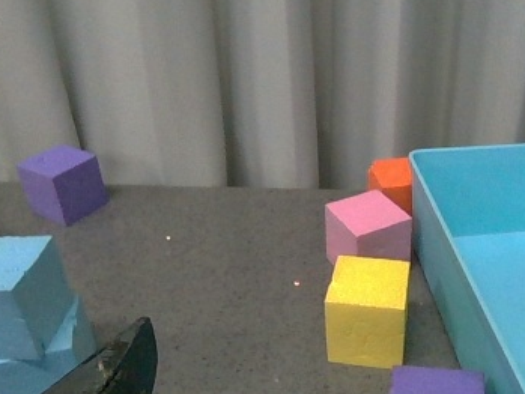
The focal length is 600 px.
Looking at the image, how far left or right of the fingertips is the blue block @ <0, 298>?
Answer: My estimate is 21.5 centimetres left.
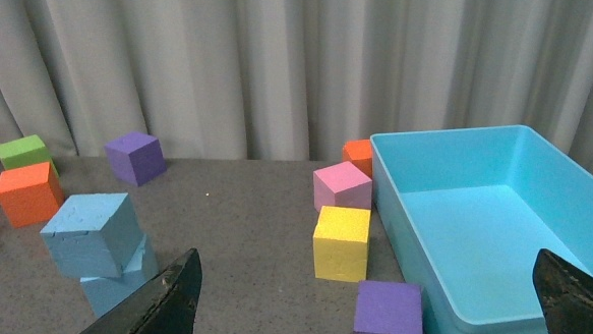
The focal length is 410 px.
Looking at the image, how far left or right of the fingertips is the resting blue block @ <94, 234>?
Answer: My estimate is 21.6 centimetres left.
